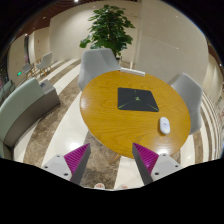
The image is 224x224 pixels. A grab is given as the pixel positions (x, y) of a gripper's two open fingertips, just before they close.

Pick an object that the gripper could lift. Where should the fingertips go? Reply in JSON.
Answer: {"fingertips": [[156, 124], [170, 128]]}

